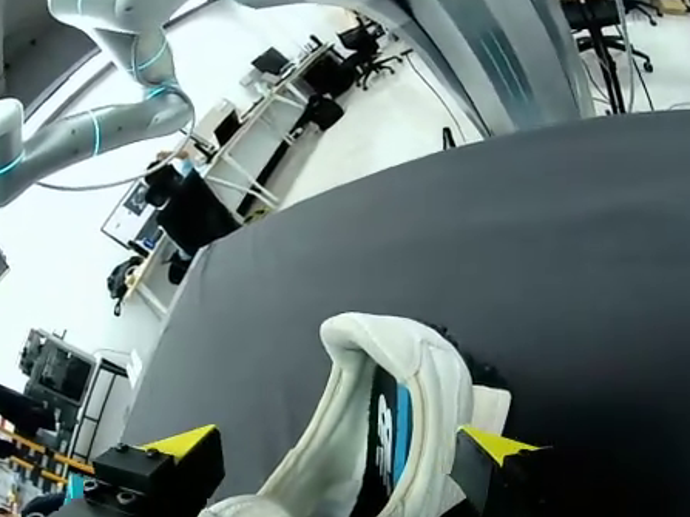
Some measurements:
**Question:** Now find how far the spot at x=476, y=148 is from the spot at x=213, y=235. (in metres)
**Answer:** They're about 2.032 metres apart.

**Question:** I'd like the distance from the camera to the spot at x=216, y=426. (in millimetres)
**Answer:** Close to 359 millimetres.

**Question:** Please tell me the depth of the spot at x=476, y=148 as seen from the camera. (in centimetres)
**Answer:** 35.2 centimetres from the camera.

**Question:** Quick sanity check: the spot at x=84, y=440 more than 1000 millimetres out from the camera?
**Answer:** yes

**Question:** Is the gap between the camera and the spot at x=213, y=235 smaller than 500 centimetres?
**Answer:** yes

